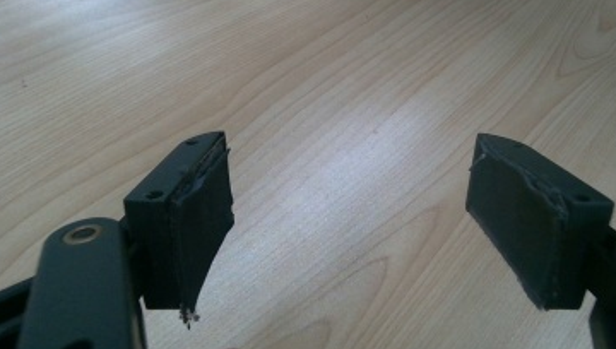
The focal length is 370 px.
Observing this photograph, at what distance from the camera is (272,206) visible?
18.6 centimetres

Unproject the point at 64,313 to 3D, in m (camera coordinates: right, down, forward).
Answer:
(-0.036, 0.021, 0.057)

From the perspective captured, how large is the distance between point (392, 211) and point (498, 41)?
0.159m

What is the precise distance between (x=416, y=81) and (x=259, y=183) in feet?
0.392

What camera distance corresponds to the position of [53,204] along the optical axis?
183 millimetres

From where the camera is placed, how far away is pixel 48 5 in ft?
0.815

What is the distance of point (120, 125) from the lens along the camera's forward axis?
206mm

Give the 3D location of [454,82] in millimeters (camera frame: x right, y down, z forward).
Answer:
(94, -59, 231)

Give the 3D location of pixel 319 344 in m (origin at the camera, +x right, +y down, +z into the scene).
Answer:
(0.005, 0.071, 0.157)

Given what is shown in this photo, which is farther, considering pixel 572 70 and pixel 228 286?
pixel 572 70

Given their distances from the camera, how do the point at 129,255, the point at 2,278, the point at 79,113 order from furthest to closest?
the point at 79,113 → the point at 2,278 → the point at 129,255

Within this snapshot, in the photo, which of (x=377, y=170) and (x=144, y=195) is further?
(x=377, y=170)

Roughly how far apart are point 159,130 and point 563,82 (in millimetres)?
254

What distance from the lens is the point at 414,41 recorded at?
0.248 meters

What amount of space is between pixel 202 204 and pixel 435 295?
0.406 feet

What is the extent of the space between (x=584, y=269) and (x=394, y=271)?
10.4cm

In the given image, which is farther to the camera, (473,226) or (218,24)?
(218,24)

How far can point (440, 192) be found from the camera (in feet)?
0.633

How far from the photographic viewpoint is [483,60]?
0.241 meters

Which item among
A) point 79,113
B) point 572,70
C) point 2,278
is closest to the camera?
point 2,278

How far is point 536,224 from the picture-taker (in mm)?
78

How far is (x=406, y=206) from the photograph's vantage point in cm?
18.8

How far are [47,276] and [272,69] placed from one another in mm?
185
